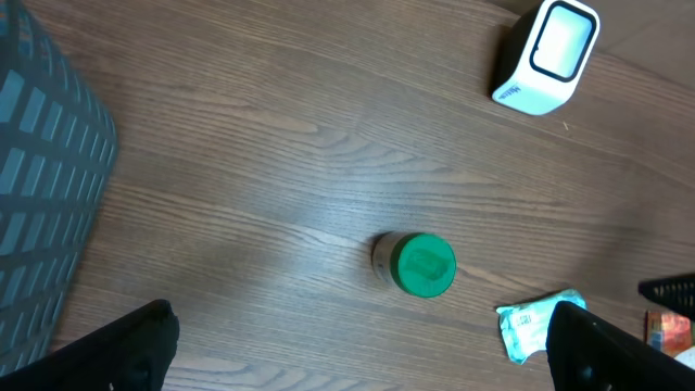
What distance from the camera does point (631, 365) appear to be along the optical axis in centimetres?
6.1

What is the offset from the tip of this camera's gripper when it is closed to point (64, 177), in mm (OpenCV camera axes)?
(-207, -48, 159)

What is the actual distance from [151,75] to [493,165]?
438 millimetres

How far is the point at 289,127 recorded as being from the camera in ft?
1.379

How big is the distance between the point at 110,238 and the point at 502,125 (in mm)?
502

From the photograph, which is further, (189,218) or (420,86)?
(420,86)

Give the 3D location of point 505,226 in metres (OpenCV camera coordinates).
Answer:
(0.213, 0.041, 0.481)

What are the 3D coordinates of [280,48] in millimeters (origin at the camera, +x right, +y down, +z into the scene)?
(-84, -180, 426)

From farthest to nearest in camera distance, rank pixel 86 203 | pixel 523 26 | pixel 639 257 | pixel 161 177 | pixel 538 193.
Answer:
pixel 639 257 > pixel 538 193 > pixel 523 26 > pixel 161 177 > pixel 86 203

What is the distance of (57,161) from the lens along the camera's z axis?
0.237 m

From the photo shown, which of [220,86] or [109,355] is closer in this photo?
[109,355]

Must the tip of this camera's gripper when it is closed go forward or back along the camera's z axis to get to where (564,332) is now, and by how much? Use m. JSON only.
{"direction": "back", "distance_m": 0.020}

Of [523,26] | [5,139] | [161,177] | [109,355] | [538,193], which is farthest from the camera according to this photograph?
[538,193]

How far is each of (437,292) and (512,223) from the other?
7.71 inches

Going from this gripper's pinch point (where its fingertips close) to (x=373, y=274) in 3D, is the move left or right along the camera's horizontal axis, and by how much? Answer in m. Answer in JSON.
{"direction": "right", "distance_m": 0.029}

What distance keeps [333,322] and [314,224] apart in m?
0.117

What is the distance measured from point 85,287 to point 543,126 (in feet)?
1.984

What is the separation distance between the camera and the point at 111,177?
37.1 cm

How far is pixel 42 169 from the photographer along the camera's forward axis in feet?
0.732

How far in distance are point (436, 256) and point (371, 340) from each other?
0.143 meters

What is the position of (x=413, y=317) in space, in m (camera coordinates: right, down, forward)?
(0.079, 0.151, 0.439)

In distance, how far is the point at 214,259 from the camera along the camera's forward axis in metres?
0.388

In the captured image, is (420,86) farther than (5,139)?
Yes

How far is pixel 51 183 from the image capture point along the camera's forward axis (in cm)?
23.8

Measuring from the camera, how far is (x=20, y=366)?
274mm

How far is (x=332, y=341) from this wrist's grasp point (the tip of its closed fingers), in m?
0.346

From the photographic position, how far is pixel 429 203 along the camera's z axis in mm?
456
